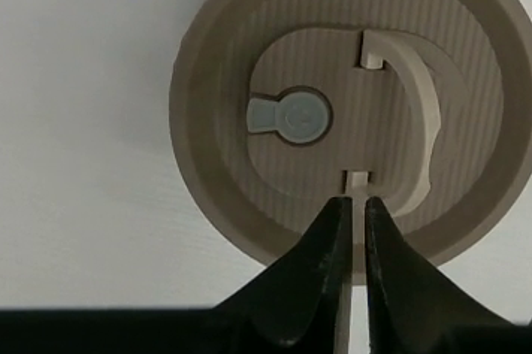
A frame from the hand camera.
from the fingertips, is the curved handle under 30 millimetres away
No
